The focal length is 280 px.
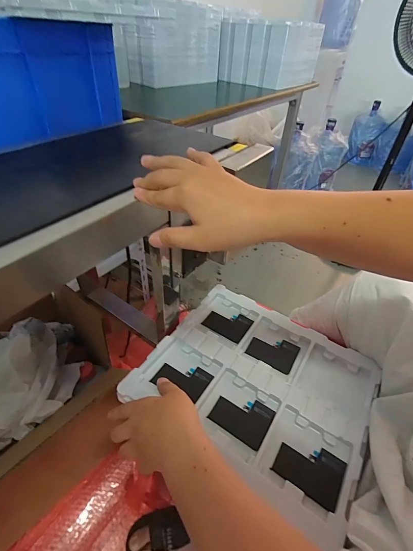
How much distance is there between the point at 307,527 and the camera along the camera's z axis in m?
0.300

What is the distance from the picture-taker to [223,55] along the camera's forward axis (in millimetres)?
1063

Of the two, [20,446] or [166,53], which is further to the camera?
[166,53]

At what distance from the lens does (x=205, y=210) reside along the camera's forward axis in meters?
0.248

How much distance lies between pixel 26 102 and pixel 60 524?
88.6cm

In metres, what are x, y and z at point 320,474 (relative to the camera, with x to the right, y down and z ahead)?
(0.140, 0.245, 0.348)

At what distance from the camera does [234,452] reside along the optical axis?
35.4 centimetres

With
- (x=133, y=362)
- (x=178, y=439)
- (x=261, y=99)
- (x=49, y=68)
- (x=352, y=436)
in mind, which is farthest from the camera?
(x=261, y=99)

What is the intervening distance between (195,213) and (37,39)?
500mm

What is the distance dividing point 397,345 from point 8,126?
71.2 cm

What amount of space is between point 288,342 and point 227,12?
1236 millimetres

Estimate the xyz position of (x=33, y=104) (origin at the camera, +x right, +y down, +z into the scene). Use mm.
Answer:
(-307, -303, 509)

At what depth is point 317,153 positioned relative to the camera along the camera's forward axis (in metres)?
1.797

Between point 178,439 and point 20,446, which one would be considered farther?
point 20,446

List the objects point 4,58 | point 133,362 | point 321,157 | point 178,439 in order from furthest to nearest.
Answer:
point 321,157, point 133,362, point 4,58, point 178,439

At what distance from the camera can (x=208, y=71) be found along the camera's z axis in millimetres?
1058

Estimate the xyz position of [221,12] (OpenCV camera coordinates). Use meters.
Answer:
(0.056, -0.964, 1.055)

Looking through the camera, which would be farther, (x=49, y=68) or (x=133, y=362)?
(x=133, y=362)

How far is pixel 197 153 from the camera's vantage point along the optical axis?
0.313 meters

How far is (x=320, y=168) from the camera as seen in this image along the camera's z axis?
6.044 feet

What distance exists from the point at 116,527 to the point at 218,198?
2.618 feet

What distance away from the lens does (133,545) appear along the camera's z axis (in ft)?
1.616

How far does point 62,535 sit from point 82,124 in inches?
35.51
